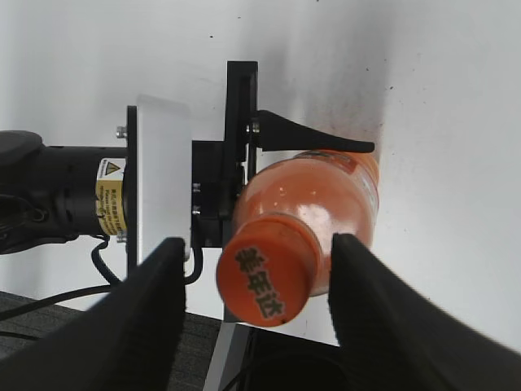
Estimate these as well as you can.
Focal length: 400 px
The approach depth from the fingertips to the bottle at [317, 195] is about 3 centimeters.
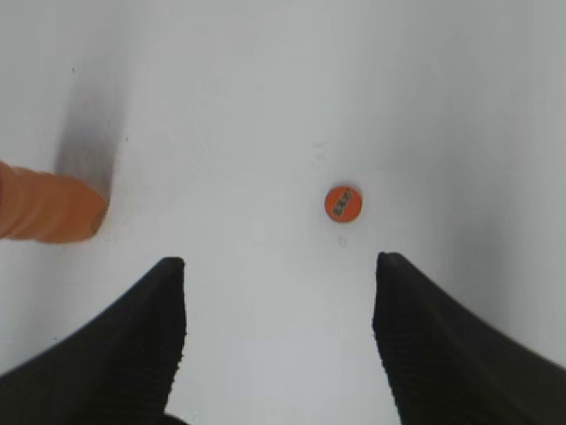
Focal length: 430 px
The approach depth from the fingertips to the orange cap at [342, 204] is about 21 centimeters.
